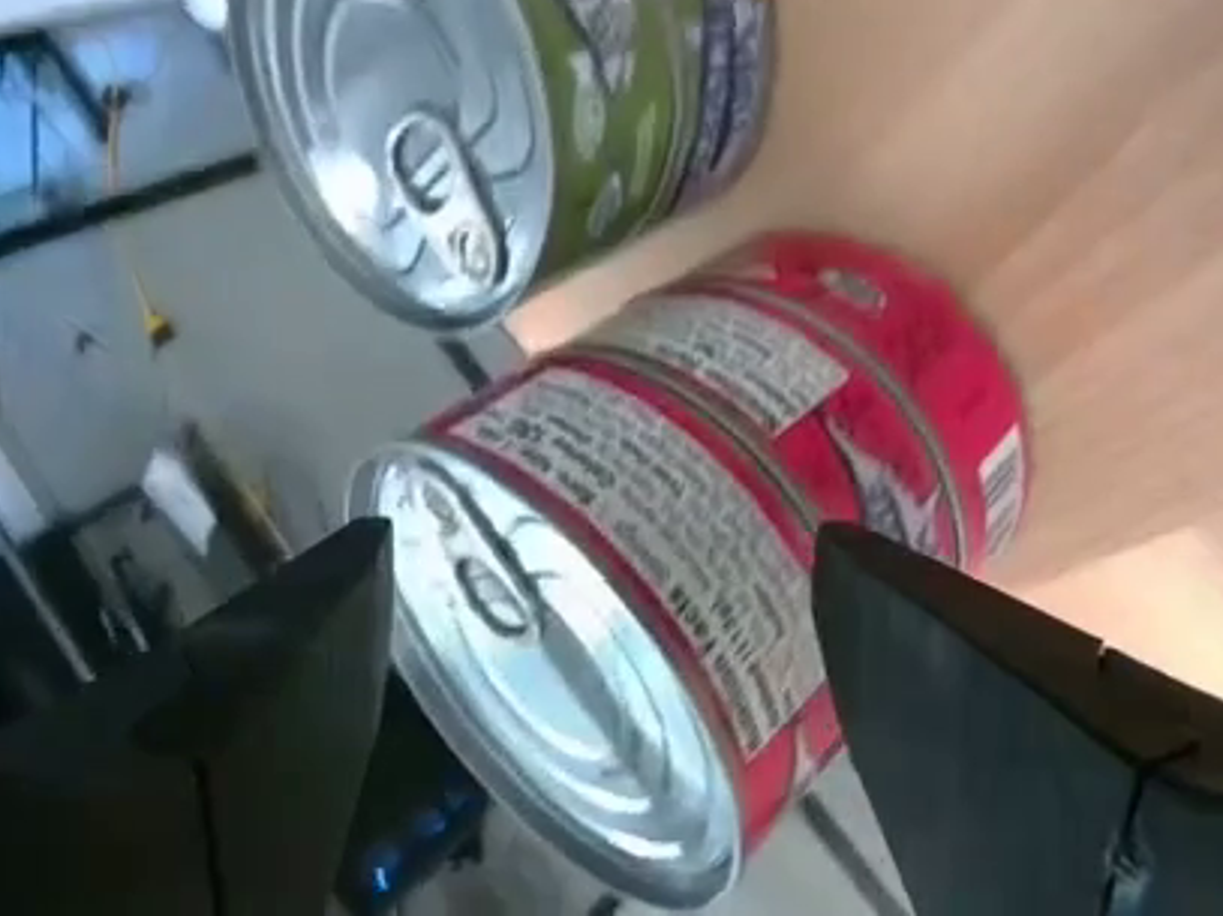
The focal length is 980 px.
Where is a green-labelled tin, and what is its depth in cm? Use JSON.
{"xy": [518, 58], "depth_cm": 14.4}
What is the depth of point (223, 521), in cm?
283.3
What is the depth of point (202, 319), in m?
2.598
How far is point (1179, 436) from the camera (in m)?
0.160
